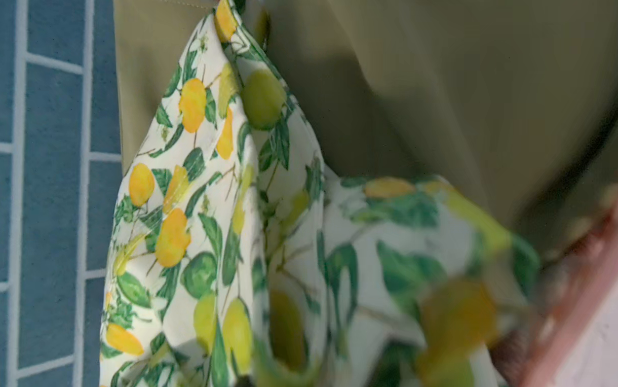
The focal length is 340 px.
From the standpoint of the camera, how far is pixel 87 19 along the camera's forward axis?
299mm

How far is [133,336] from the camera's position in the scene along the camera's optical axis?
185mm

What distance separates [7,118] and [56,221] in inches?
3.26

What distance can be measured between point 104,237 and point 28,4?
0.603 ft

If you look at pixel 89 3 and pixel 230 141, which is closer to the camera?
pixel 230 141

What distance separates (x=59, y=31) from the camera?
287 mm

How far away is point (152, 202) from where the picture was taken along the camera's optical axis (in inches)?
7.45

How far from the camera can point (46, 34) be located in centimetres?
28.2

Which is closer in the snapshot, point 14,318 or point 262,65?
point 262,65

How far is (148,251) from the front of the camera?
179mm

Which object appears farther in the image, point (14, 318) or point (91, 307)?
point (91, 307)

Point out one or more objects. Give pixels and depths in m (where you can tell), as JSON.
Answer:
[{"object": "olive skirt", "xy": [453, 44]}, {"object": "lemon skirt", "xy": [185, 229], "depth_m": 0.164}]

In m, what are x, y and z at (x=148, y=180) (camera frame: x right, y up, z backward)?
(-0.090, 0.007, -0.195)

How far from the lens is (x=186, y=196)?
16.7 centimetres

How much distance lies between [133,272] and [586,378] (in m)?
0.23

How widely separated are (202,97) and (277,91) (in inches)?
1.99

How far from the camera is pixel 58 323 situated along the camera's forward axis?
30.1cm

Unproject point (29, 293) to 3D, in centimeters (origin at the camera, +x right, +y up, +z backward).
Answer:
(-22.5, -7.5, -28.6)
